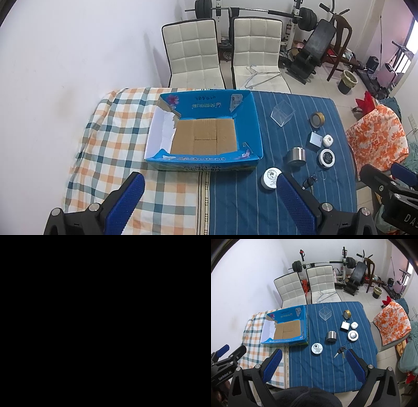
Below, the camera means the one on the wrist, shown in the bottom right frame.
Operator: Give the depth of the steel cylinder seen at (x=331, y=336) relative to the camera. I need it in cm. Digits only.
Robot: 44.6
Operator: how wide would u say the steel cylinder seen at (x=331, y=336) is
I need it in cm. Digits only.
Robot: 6.1
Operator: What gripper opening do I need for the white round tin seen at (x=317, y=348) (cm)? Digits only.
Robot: 6.8
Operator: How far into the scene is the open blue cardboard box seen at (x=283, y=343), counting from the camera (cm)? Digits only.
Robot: 44.5
